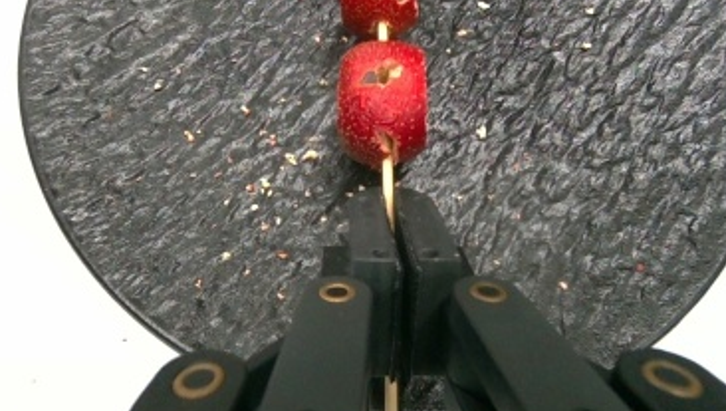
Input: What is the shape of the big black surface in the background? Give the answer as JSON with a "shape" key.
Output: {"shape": "round"}
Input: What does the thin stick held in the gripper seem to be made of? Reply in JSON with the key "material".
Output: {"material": "wood or bamboo"}
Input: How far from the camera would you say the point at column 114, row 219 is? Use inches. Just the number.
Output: 4.0
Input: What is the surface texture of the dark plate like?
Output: rough and rippled, like slate
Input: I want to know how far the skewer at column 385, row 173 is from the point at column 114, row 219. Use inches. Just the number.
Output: 2.6
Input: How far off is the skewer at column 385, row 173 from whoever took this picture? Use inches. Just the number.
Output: 3.8
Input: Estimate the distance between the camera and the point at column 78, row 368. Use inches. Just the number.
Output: 4.3
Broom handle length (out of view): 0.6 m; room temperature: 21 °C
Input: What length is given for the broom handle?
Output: 0.6 m
